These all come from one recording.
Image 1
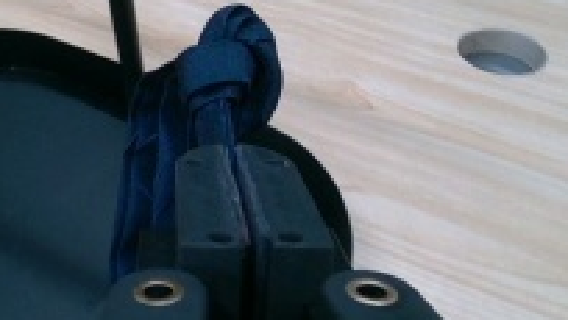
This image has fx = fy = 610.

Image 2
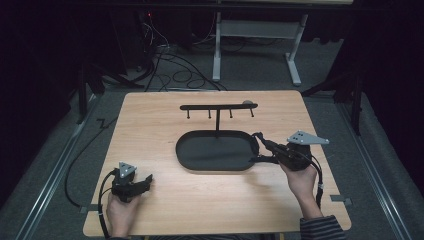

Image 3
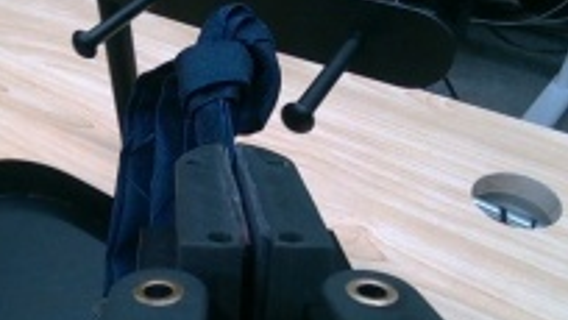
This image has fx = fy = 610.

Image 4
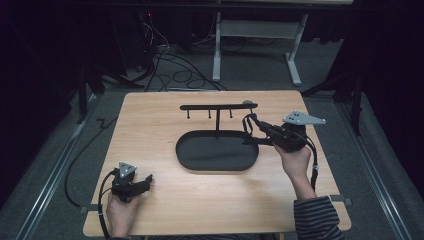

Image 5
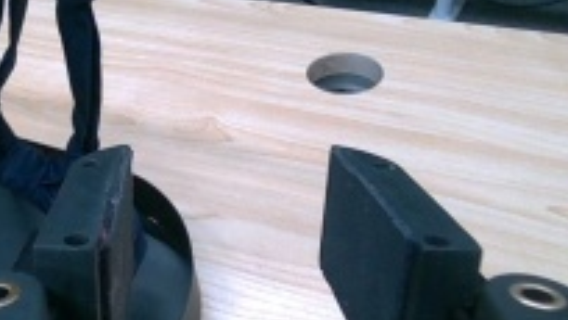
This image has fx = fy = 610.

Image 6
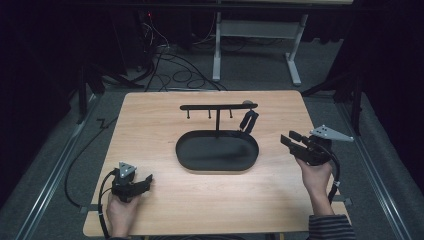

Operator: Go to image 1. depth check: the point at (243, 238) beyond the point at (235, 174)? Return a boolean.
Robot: False
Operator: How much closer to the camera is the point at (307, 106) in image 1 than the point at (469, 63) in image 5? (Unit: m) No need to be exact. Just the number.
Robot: 0.07
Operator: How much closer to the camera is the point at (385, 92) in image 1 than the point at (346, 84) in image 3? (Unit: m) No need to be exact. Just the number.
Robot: 0.13
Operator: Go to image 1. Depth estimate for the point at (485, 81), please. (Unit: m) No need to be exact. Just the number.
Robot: 0.37
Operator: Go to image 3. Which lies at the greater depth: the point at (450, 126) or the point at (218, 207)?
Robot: point at (450, 126)
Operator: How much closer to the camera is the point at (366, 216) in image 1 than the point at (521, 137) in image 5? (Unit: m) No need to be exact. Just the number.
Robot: 0.07
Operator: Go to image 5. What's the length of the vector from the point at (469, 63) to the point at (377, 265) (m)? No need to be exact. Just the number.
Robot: 0.36
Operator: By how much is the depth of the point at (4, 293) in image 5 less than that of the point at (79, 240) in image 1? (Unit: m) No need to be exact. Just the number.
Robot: 0.20
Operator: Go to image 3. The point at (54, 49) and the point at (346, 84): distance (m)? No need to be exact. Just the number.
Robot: 0.26
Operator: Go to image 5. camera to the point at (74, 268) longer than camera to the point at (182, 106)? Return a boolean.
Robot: False
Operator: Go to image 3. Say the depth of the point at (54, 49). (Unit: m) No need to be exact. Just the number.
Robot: 0.52
